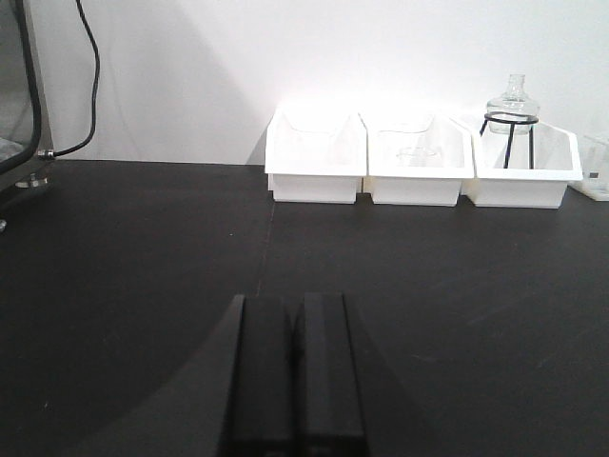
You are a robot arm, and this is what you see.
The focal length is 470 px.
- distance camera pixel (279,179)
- 0.728 m, roughly.
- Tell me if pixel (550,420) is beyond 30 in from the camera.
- no
